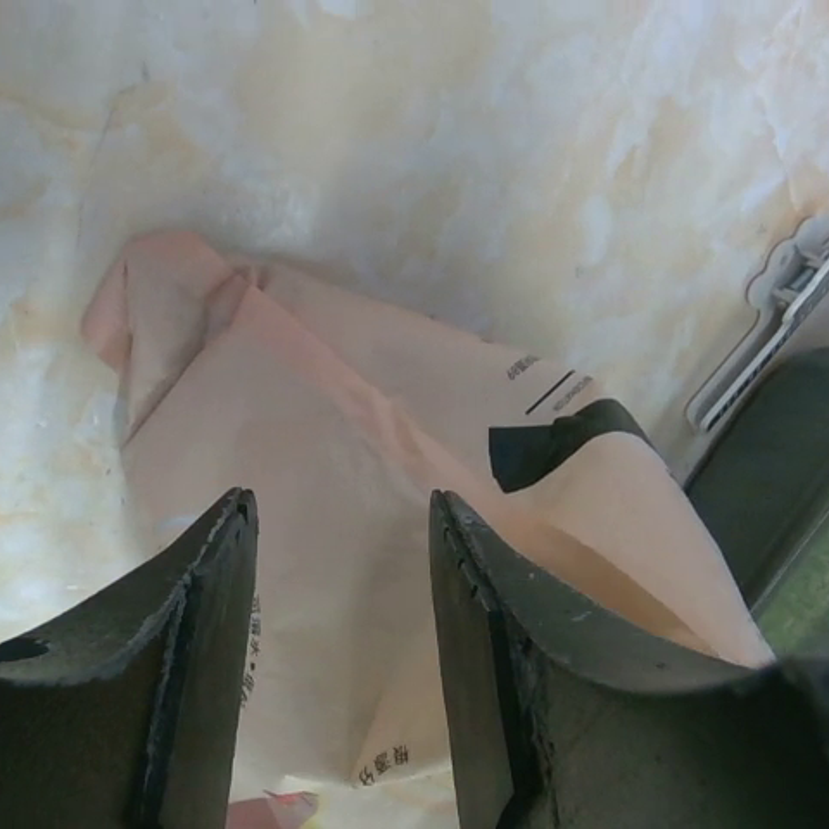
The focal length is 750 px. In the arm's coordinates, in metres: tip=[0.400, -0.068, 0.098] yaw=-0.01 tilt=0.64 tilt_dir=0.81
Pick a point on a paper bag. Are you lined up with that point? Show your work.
Paper bag: at (306, 396)
Spot straight below the gripper: (291, 458)
Offset right in the picture ≈ 0.006 m
Offset up in the picture ≈ 0.011 m
Picture right, in the arm's axes = (cos(yaw), sin(yaw)) = (cos(-0.01), sin(-0.01)) = (1.000, -0.010)
Picture up, in the arm's axes = (-sin(yaw), cos(yaw)) = (0.010, 1.000)
Move = offset right × picture right + offset up × picture up = 0.006 × (1.000, -0.010) + 0.011 × (0.010, 1.000) = (0.006, 0.011) m
New position = tip + move = (0.400, -0.068) + (0.006, 0.011) = (0.406, -0.057) m
Distance to move = √(0.006² + 0.011²) = 0.013 m
Lined up (within 0.02 m)? 0.013 < 0.02, so yes
